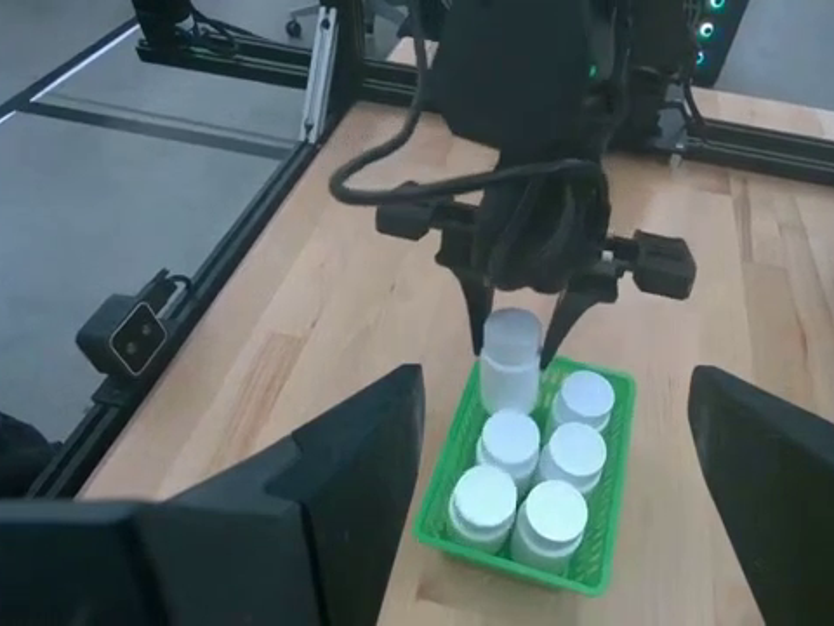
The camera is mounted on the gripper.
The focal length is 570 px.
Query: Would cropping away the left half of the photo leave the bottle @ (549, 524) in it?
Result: Yes
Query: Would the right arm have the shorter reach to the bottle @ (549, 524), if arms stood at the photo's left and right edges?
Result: Yes
